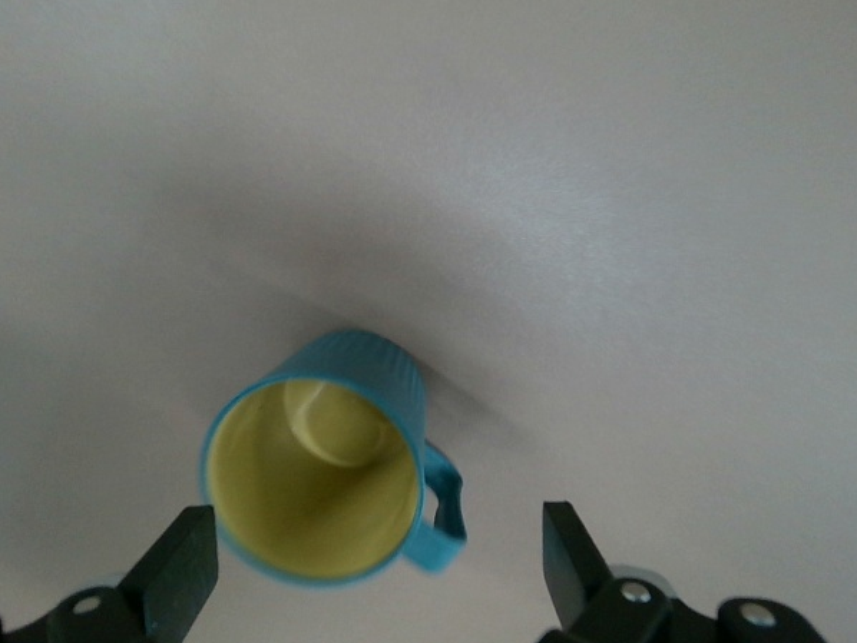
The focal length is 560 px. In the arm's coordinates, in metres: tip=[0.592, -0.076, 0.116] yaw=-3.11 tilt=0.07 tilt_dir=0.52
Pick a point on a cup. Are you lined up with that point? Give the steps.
Cup: at (318, 467)
Going straight down, the gripper lands at: (406, 394)
Error right in the image ≈ -0.044 m
Error up in the image ≈ -0.035 m
Image right, in the arm's axes = (cos(yaw), sin(yaw)) = (cos(-3.11), sin(-3.11)) = (-1.000, -0.032)
Image up, in the arm's axes = (-sin(yaw), cos(yaw)) = (0.032, -1.000)
Move = error right · image right + error up · image up = -0.044 · (-1.000, -0.032) + (-0.035) · (0.032, -1.000) = (0.043, 0.036) m
Goal = tip + move = (0.592, -0.076) + (0.043, 0.036) = (0.635, -0.040) m
Length of the move = √(0.043² + 0.036²) = 0.056 m
Lined up (within 0.02 m)? 0.056 ≥ 0.02, so no
